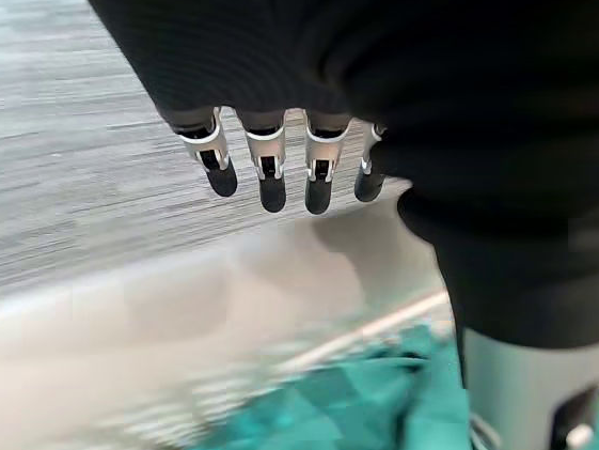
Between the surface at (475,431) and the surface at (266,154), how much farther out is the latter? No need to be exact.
4 inches
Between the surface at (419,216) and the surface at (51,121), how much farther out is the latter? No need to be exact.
23 inches
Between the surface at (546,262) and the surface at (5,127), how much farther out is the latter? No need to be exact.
22 inches
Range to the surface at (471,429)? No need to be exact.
3 inches
